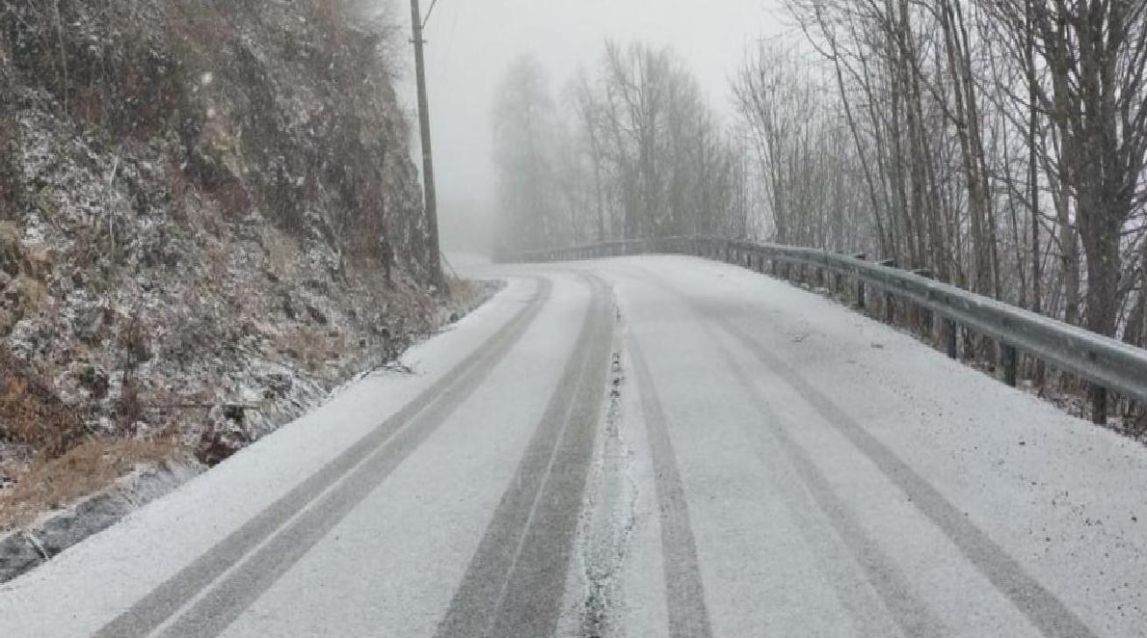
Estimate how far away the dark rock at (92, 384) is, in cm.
688.3
